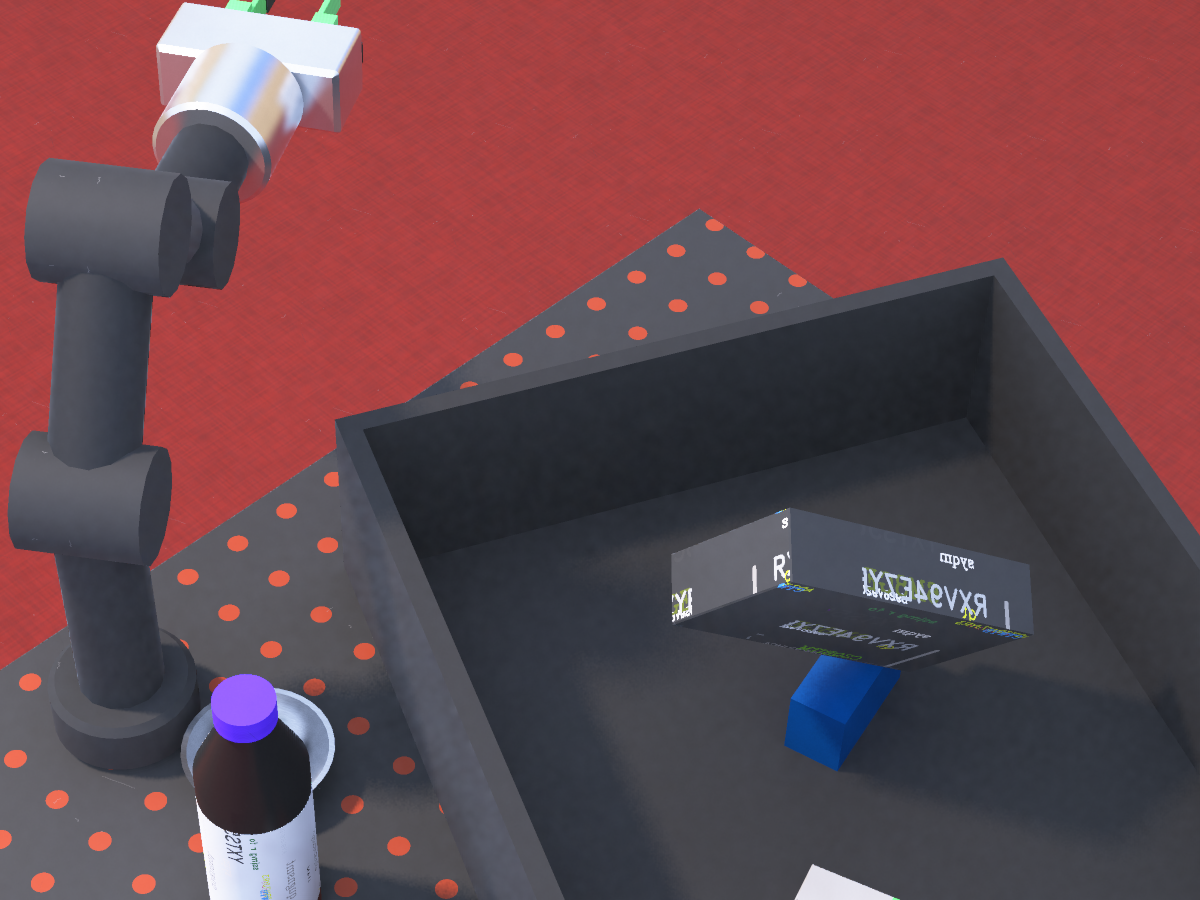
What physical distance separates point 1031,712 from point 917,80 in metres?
1.999

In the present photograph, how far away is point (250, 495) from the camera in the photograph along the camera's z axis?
2752 mm

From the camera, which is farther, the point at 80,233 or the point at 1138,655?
the point at 1138,655

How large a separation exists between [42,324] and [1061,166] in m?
1.258

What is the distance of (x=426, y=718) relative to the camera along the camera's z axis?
1.315 meters

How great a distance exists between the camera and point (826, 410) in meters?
1.487

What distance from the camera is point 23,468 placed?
1220mm

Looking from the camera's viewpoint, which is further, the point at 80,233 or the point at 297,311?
the point at 297,311

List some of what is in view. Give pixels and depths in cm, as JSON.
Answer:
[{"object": "bottle", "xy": [255, 799], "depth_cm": 118.6}]

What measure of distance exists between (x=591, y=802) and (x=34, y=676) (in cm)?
31.4

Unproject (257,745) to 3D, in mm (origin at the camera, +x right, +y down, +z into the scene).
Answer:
(-158, 137, 1176)

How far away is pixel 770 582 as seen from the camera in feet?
3.989

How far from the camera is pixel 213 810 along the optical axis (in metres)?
1.195

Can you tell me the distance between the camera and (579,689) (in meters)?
1.389

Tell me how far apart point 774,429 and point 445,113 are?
1796 mm

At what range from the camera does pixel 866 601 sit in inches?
48.64

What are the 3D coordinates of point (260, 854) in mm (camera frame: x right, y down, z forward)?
(-162, 193, 1213)
